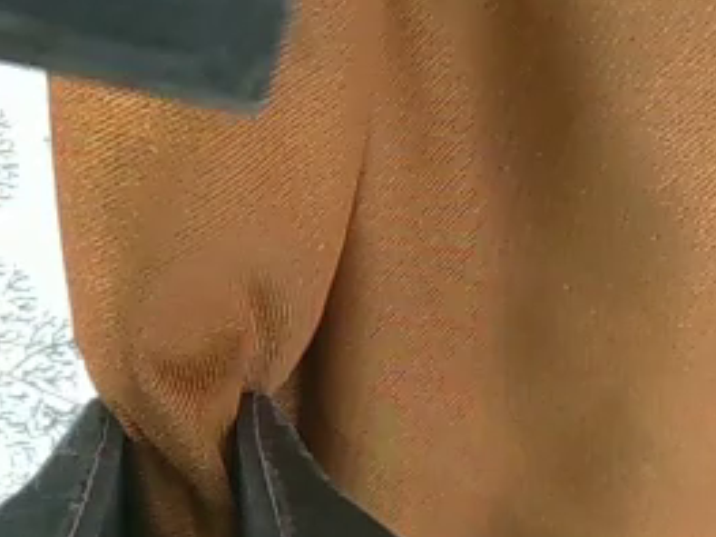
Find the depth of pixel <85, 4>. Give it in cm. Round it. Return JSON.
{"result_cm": 8}
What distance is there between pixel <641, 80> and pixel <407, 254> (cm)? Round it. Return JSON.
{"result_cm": 4}
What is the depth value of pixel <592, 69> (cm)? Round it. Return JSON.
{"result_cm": 14}
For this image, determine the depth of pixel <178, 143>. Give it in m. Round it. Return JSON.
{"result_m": 0.12}
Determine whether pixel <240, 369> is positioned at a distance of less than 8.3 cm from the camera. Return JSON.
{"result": false}
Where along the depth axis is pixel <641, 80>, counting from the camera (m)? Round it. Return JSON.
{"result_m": 0.14}
